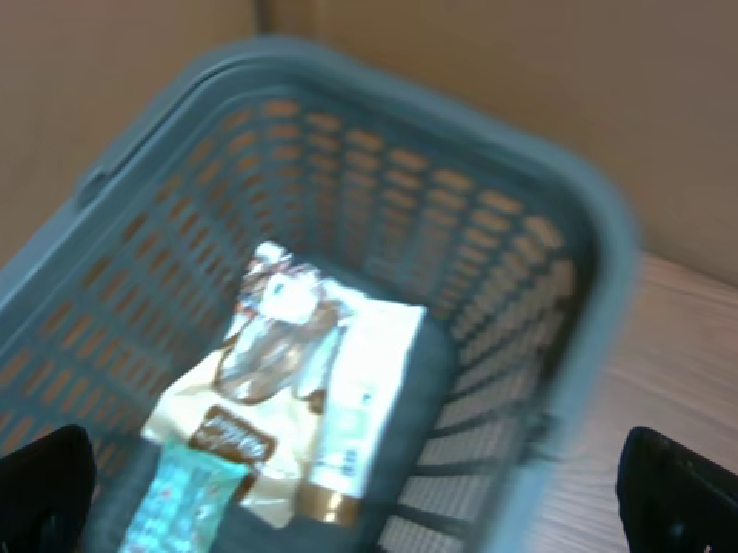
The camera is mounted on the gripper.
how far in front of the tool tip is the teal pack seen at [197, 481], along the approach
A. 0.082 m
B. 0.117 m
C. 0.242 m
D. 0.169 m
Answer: C
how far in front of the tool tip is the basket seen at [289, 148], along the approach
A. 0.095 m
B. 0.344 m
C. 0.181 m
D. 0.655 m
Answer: B
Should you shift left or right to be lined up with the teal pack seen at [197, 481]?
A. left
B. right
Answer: A
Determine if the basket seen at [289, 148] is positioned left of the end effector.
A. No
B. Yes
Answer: B
